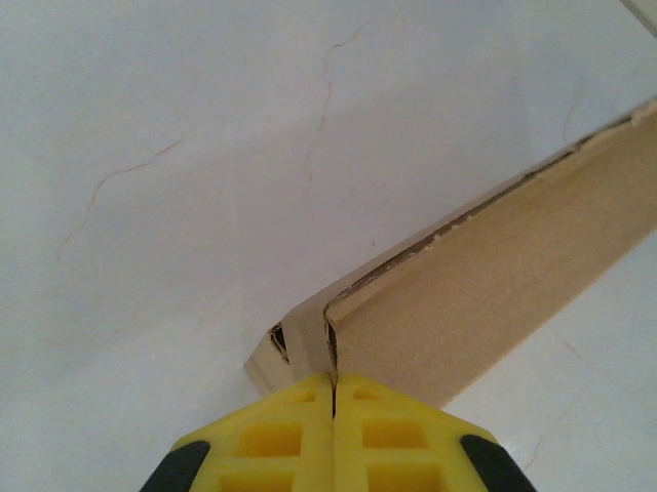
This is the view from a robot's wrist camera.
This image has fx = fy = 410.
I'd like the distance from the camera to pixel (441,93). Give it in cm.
41.2 cm
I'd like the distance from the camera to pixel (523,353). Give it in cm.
32.0 cm
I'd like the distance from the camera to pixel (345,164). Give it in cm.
35.1 cm
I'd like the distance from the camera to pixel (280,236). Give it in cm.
31.2 cm
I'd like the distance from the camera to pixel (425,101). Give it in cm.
40.2 cm
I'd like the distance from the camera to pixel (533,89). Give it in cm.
44.7 cm
